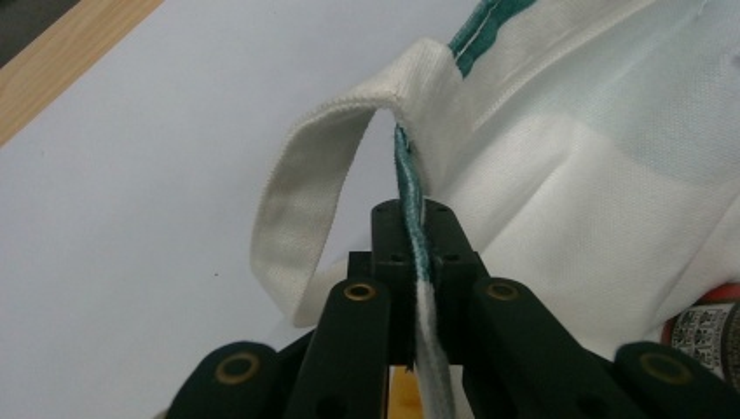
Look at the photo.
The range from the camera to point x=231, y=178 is 0.211 meters.
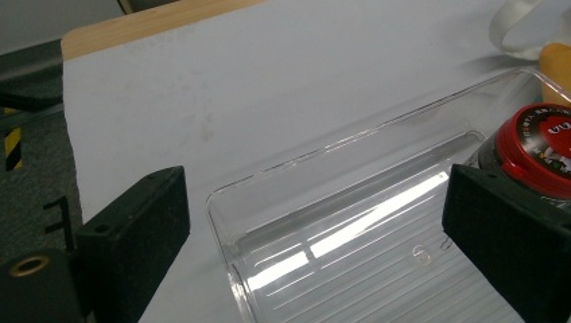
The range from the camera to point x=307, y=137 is 0.281 meters.
